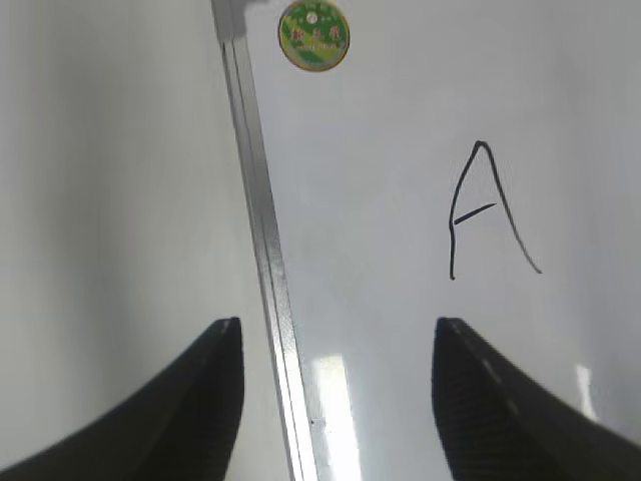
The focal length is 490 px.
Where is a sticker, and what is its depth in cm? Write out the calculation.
Location: (312, 27)
Edge pixels: (278, 36), (349, 36)
Apparent size = 349 − 278 = 71 px
True size ≈ 5.4 cm
Depth = focal length × true size ÷ apparent size = 490 × 5.4 ÷ 71 = 37.3 cm
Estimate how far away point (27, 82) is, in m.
0.341
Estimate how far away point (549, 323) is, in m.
0.398
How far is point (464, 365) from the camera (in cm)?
9.4
